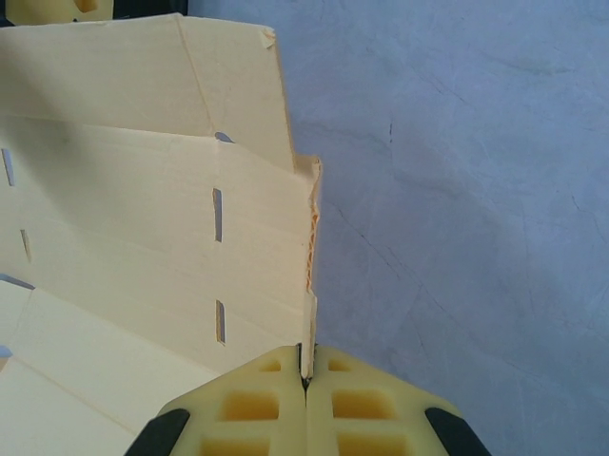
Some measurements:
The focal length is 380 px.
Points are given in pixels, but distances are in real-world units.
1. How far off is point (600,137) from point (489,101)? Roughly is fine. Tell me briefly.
7 cm
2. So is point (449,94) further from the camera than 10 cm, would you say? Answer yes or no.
Yes
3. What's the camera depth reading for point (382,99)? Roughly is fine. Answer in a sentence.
I'd say 28 cm.
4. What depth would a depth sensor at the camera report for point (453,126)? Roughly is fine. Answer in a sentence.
It's roughly 26 cm from the lens.
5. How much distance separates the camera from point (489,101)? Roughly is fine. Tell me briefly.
Somewhere near 27 cm.
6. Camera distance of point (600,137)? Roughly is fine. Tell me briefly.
24 cm, roughly.
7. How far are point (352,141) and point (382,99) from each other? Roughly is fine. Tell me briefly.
About 5 cm, straight-line.
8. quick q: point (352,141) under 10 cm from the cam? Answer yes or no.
No
